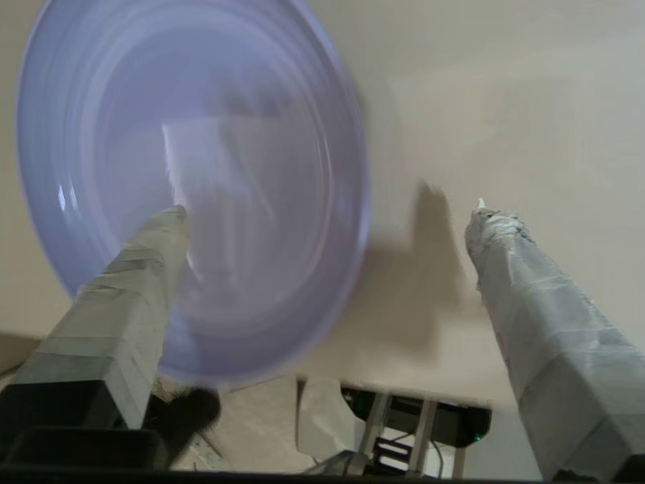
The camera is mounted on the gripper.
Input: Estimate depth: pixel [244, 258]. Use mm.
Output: 199mm
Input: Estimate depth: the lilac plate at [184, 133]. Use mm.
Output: 193mm
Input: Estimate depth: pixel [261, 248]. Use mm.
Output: 194mm
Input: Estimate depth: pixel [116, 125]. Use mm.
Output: 208mm
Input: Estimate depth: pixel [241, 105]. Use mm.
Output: 179mm
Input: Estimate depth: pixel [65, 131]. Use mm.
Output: 219mm
